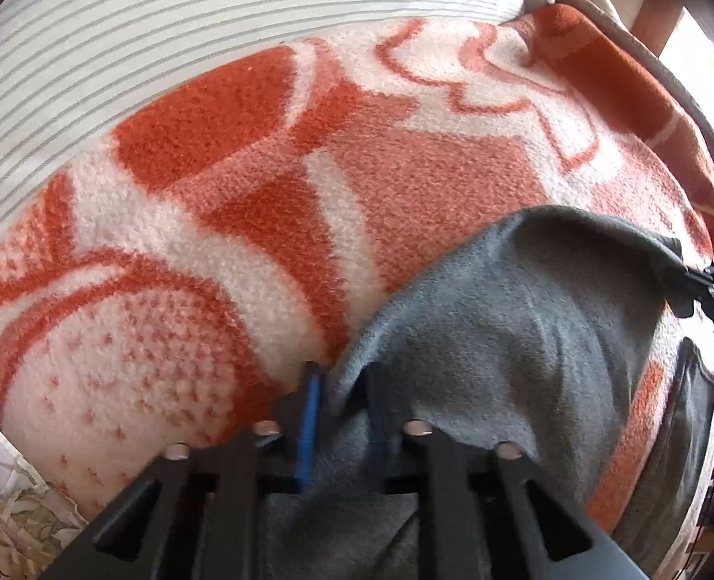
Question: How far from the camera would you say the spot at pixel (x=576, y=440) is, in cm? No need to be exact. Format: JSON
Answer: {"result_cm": 10}

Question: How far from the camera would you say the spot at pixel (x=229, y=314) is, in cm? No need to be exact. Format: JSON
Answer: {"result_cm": 13}

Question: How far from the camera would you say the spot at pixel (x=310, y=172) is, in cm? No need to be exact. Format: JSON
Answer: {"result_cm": 18}

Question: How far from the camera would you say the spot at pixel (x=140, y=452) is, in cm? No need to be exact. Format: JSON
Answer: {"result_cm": 10}

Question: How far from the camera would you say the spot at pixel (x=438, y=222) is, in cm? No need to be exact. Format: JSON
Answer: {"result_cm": 16}

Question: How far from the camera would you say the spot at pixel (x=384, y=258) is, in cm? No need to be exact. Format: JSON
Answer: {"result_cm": 15}

